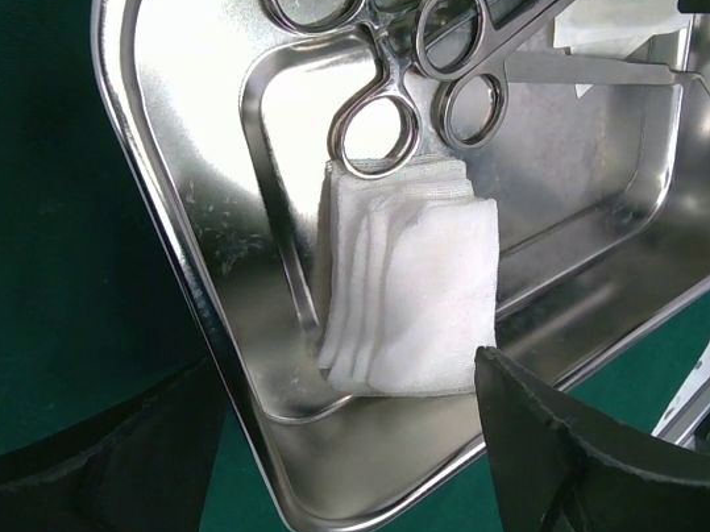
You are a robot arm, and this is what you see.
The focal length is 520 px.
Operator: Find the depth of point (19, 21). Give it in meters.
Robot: Approximately 0.11 m.
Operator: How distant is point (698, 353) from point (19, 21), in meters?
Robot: Somewhere around 0.41 m.
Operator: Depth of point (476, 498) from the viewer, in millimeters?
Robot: Roughly 267 mm.
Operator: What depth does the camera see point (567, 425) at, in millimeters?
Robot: It's roughly 86 mm from the lens.
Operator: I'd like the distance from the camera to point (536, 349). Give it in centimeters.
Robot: Roughly 19 cm.
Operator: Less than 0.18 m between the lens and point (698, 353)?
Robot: No.
